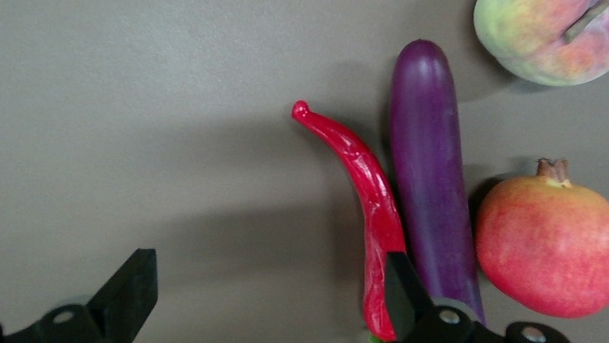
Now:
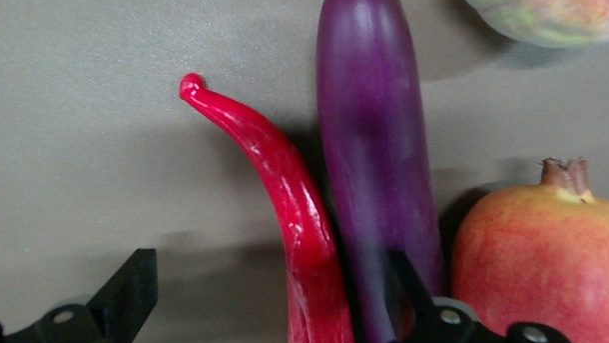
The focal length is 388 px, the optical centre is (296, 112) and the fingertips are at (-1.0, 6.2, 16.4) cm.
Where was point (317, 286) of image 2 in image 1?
[389, 242]
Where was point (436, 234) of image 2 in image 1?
[467, 208]
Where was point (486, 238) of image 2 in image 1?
[500, 210]
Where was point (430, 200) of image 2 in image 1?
[463, 186]
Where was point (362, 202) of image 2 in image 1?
[420, 187]
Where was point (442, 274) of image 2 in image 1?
[470, 234]
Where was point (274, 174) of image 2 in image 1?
[358, 169]
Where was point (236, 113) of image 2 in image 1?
[333, 128]
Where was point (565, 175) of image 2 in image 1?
[552, 169]
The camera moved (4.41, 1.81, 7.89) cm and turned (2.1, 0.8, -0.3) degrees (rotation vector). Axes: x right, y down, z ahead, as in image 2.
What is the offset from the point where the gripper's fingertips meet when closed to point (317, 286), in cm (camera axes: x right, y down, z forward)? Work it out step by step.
In image 1: (389, 242)
Lens distortion: small
With the camera's turn undone = (389, 242) rotated by (-2.1, -0.8, 0.3) degrees = (384, 258)
Shift in x = 384 − 317 = 67 px
Pixels from centre = 384 − 296 = 88 px
Depth = (focal length × move right − pixels from centre × move ahead) / shift = (388 × 4.41 − 88 × 7.89) / 67 = (1711.08 − 694.32) / 67 = 1016.76 / 67 = 15.2 cm
Right of the camera = (x − centre x) × depth / focal length = (317 − 296) × 15.2 / 388 = 0.8 cm
Down from the camera = (y − centre y) × depth / focal length = (286 − 112) × 15.2 / 388 = 6.8 cm
From the fingertips = (right, down, depth) − fingertips = (0.8, 6.8, 15.2) − (-1.0, 6.2, 16.4) = (1.8, 0.6, -1.2) cm
Is that point where the fingertips would close? yes
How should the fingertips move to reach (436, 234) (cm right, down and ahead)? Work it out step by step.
In image 1: (467, 208)
Lens distortion: small
With the camera's turn undone = (467, 208) rotated by (-2.1, -0.8, 0.3) degrees = (462, 223)
Shift in x = 462 − 436 = 26 px
Pixels from centre = 462 − 296 = 166 px
Depth = (focal length × move right − pixels from centre × move ahead) / shift = (388 × 4.41 − 166 × 7.89) / 26 = (1711.08 − 1309.74) / 26 = 401.34 / 26 = 15.4 cm
Right of the camera = (x − centre x) × depth / focal length = (436 − 296) × 15.4 / 388 = 5.6 cm
Down from the camera = (y − centre y) × depth / focal length = (234 − 112) × 15.4 / 388 = 4.8 cm
From the fingertips = (right, down, depth) − fingertips = (5.6, 4.8, 15.4) − (-1.0, 6.2, 16.4) = (6.6, -1.4, -1.0) cm
Is that point where the fingertips would close? no
